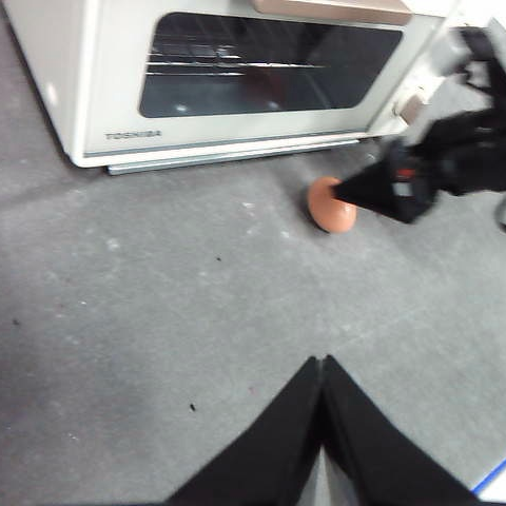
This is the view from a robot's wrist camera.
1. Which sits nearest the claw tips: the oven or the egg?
the oven
